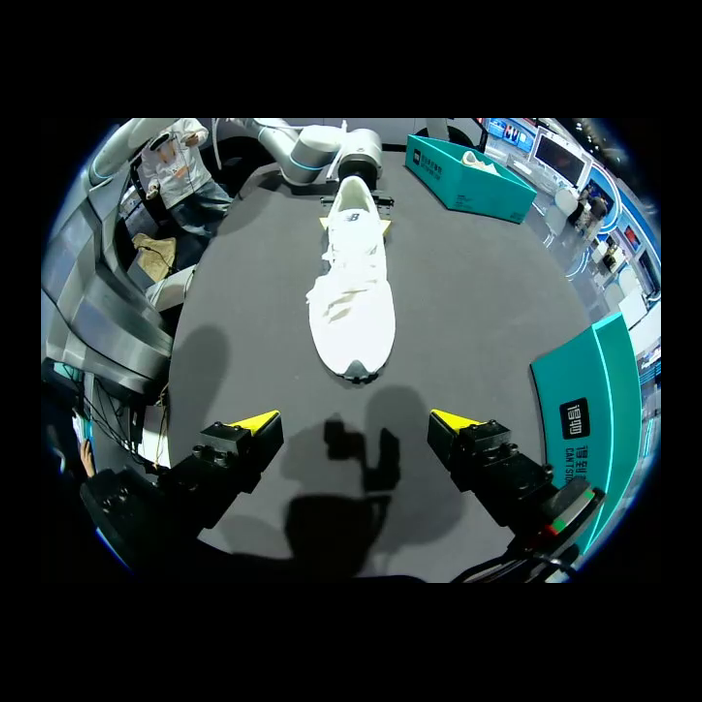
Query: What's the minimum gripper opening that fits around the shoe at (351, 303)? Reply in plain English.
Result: The shoe at (351, 303) is roughly 0.084m across.
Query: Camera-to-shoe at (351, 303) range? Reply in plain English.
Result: The shoe at (351, 303) has a depth from the camera of 0.209m.
